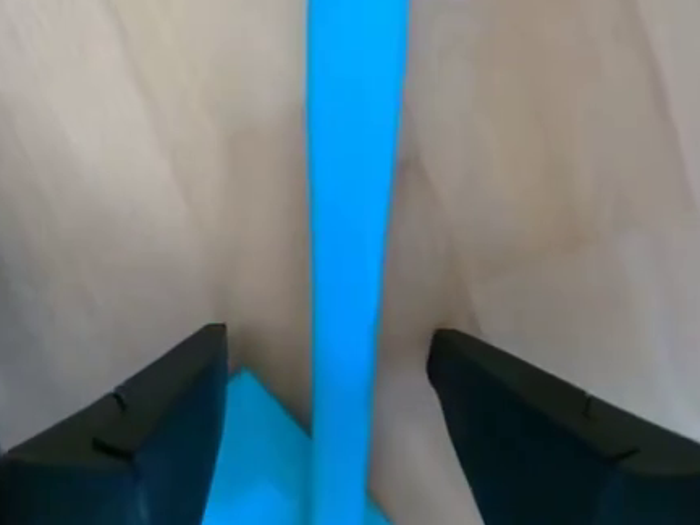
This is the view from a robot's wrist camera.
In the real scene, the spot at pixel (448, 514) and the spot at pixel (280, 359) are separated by 4.6 centimeters, point to point.
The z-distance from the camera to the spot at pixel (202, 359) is 8.4 centimeters.
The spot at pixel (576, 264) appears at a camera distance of 9.9 centimeters.
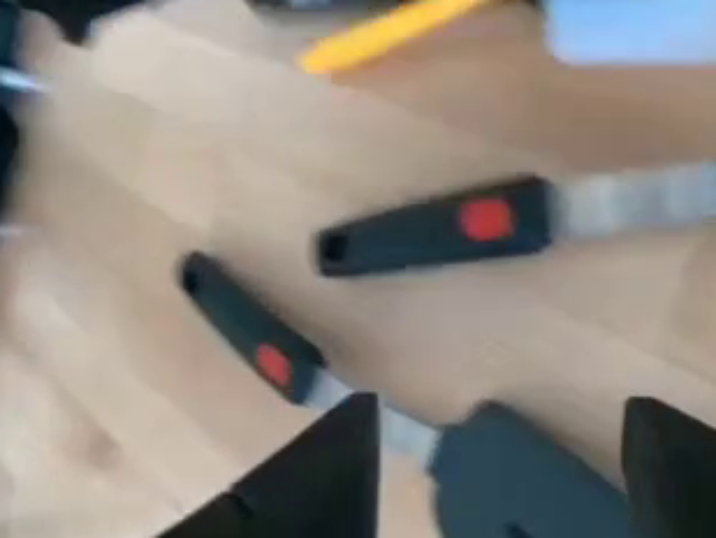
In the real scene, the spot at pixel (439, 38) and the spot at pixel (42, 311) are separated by 34.4 centimeters, point to point.
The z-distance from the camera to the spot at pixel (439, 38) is 29.6 centimeters.
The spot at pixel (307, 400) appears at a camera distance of 31.5 centimeters.
